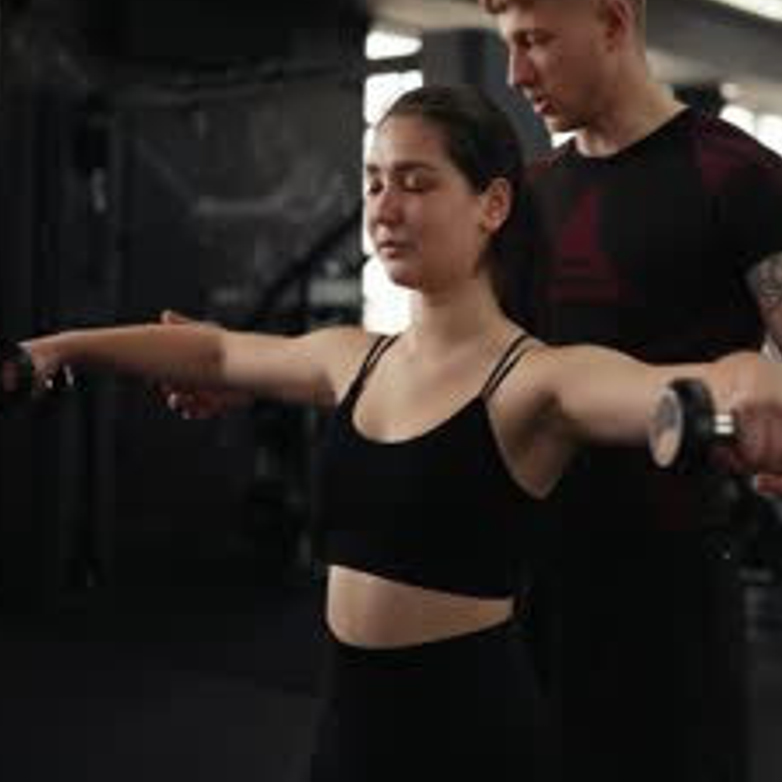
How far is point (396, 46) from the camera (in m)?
8.062
